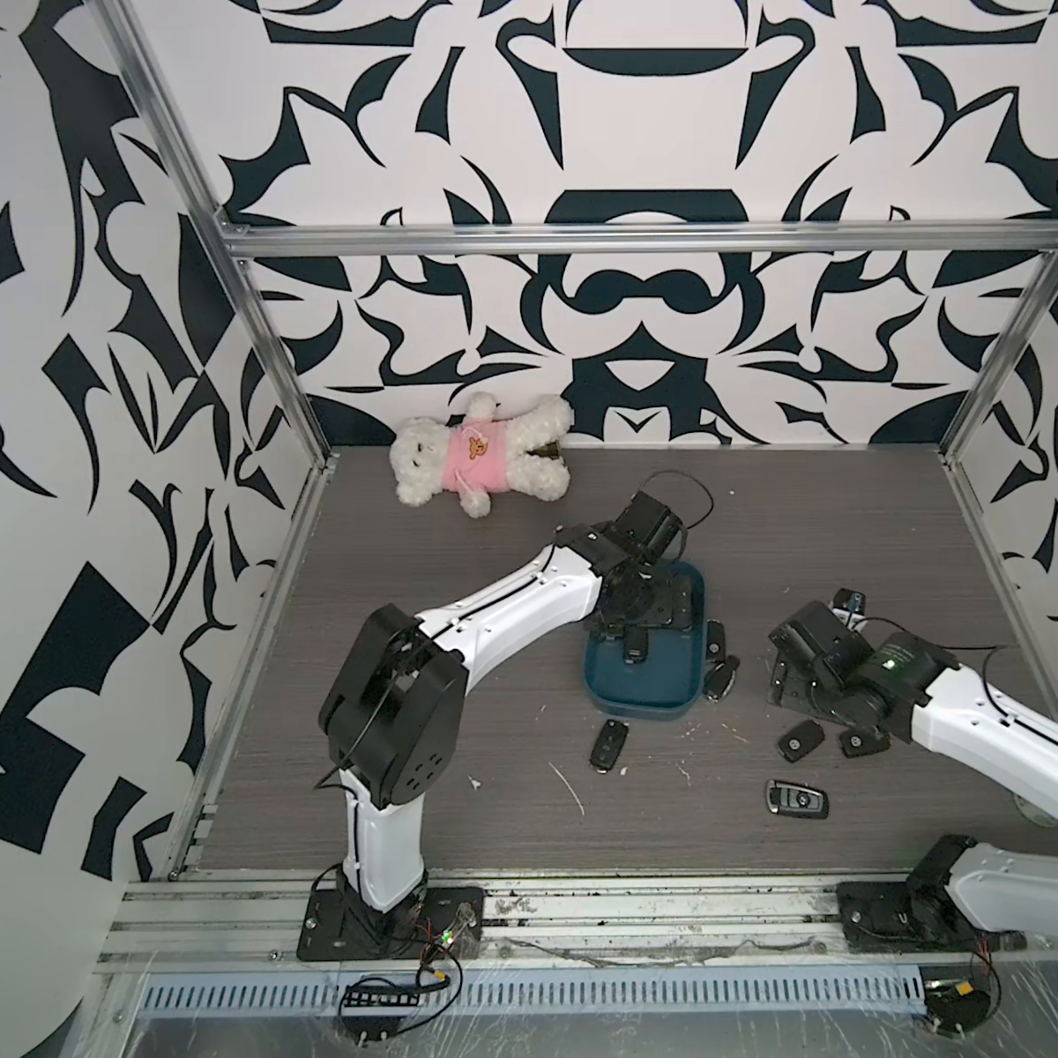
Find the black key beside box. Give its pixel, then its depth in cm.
(722, 674), 94.6 cm
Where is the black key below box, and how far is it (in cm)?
(608, 744), 86.8 cm
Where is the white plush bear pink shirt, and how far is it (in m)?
(476, 458), 1.101 m
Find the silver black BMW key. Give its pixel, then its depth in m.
(784, 799), 0.828 m
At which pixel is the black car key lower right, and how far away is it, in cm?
(852, 742), 87.3 cm
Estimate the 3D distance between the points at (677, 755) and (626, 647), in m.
0.161
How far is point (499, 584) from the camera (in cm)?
57.5
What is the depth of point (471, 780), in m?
0.857
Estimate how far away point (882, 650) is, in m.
0.592
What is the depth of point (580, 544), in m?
0.655
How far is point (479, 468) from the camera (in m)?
1.096
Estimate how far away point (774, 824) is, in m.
0.825
